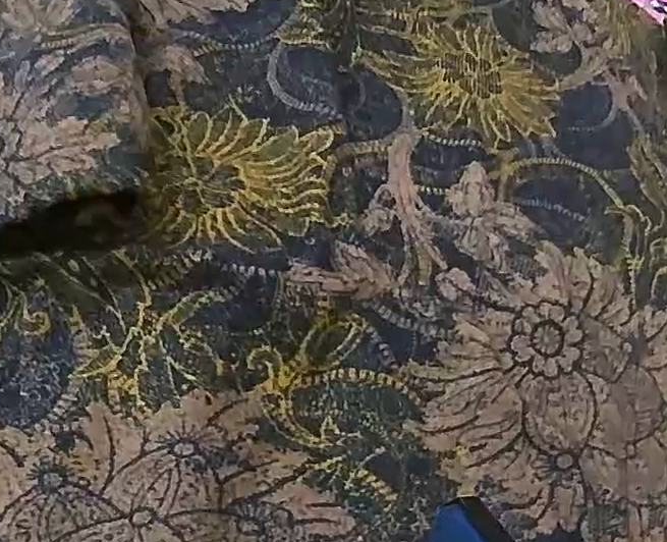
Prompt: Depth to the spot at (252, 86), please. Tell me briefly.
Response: That's 25 cm.

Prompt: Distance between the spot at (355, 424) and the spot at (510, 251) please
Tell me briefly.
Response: About 10 cm, straight-line.

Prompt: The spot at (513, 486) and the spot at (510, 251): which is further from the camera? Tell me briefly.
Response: The more distant is the spot at (510, 251).

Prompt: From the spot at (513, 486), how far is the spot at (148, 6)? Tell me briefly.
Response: roughly 25 cm

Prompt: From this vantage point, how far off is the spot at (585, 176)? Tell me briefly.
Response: Maybe 28 cm.

